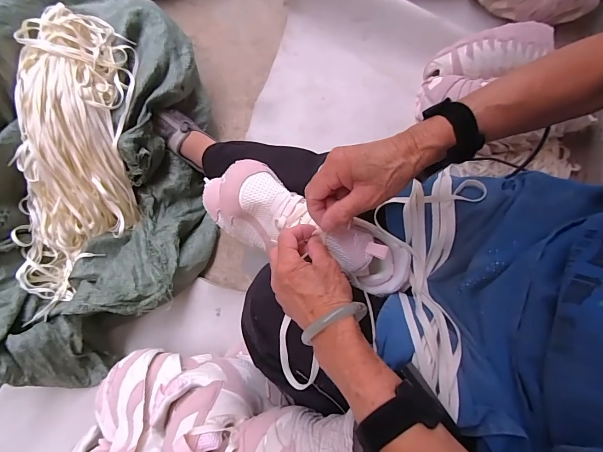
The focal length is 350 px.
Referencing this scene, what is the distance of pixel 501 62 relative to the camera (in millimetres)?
842

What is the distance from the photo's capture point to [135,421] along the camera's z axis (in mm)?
504

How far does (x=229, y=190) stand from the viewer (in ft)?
1.334

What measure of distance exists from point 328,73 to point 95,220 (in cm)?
68.9

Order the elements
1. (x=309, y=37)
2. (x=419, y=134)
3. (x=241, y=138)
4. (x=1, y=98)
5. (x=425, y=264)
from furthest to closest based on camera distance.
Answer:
(x=309, y=37), (x=241, y=138), (x=1, y=98), (x=425, y=264), (x=419, y=134)

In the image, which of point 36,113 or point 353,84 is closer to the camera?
point 36,113

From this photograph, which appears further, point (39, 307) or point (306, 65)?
point (306, 65)

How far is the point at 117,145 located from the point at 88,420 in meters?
0.531

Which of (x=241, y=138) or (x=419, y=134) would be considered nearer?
(x=419, y=134)

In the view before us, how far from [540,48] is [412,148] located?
0.749 m

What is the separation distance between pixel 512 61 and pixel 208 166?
2.452ft

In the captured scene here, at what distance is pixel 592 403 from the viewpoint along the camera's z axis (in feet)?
0.799

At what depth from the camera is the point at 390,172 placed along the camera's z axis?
31.4cm

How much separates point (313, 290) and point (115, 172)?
1.729ft

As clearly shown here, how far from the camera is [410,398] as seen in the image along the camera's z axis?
275mm

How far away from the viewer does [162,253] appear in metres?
0.673

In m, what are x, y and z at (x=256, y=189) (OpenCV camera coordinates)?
(-0.053, -0.043, 0.400)

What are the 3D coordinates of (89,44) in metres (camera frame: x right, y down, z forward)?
(-0.384, -0.329, 0.615)

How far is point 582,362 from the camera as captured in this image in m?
0.261

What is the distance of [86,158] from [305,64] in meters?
0.613

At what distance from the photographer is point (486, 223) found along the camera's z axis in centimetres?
41.4

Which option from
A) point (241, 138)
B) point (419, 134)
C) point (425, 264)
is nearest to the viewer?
point (419, 134)

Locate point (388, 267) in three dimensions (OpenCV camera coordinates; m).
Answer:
(0.106, 0.051, 0.434)
